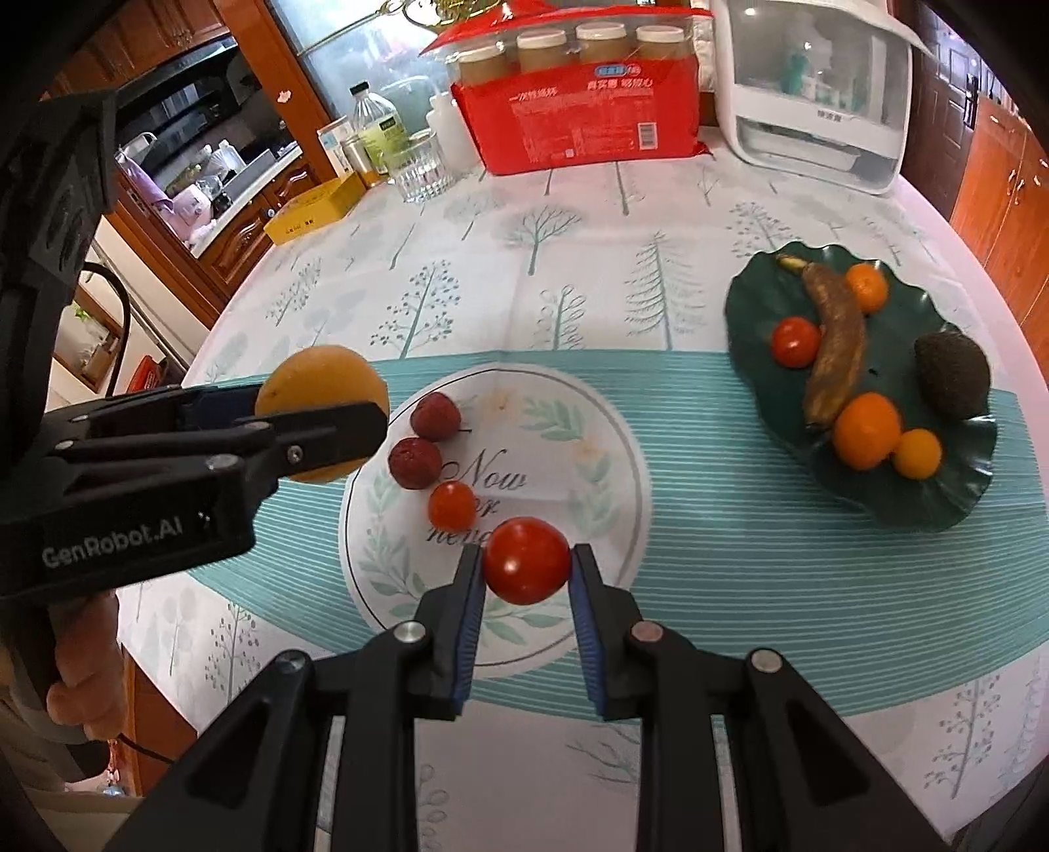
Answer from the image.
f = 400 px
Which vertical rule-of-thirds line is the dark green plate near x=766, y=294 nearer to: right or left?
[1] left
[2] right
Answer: 2
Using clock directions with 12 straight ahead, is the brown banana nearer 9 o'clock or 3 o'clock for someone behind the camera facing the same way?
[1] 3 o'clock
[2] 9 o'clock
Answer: 1
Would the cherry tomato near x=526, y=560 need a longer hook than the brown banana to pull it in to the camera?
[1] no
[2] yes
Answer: 1
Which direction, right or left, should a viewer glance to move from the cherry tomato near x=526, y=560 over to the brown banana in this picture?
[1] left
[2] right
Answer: 2
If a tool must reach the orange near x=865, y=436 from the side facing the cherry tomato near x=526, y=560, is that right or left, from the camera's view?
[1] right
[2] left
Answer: 2
